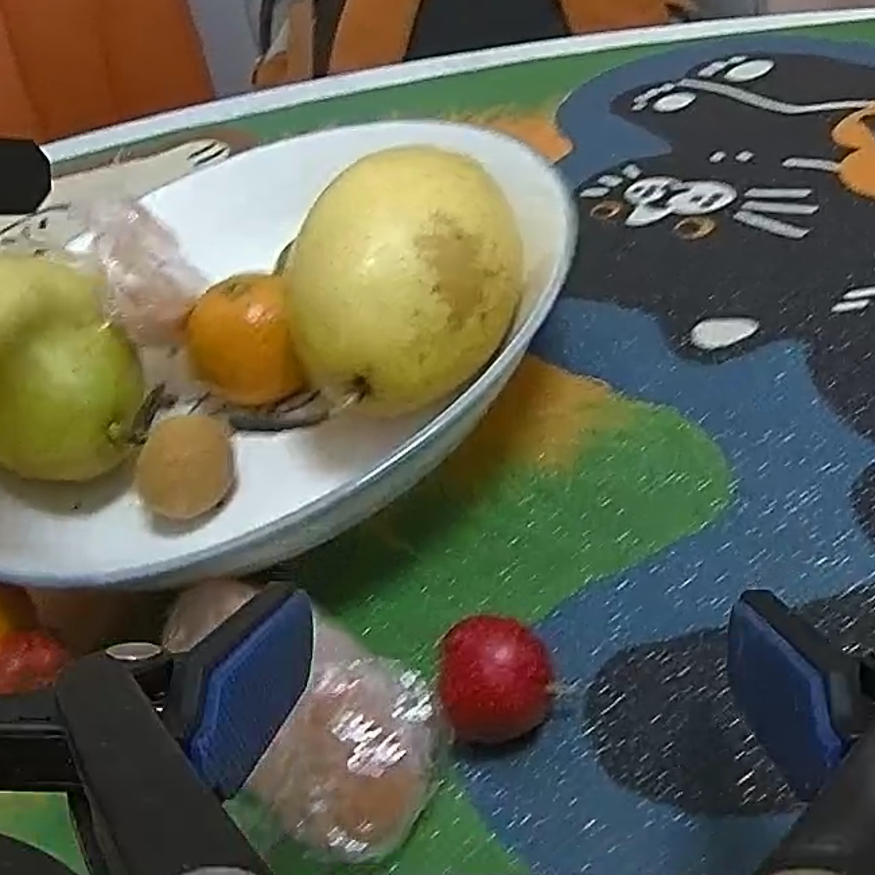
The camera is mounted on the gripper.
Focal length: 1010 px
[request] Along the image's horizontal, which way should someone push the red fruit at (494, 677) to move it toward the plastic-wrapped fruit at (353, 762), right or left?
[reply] left
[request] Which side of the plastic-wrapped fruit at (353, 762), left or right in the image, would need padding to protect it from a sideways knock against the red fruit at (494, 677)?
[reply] right
